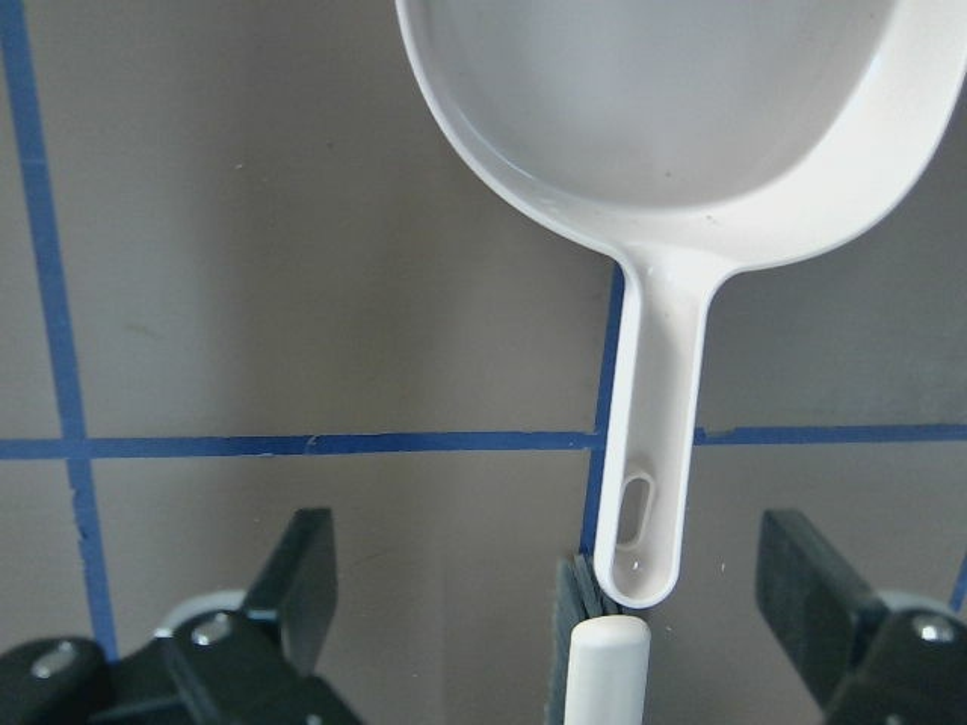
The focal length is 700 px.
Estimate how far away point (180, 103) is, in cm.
25.1
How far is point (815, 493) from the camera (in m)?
0.361
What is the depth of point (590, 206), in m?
0.292
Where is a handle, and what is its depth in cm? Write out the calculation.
Pixel: (670, 287)
Edges: (617, 599), (678, 250)
Apparent size = √((678 - 617)² + (599 - 250)²) = 354 px
True size ≈ 13.6 cm
Depth = focal length · true size / apparent size = 700 · 13.6 / 354 = 26.9 cm
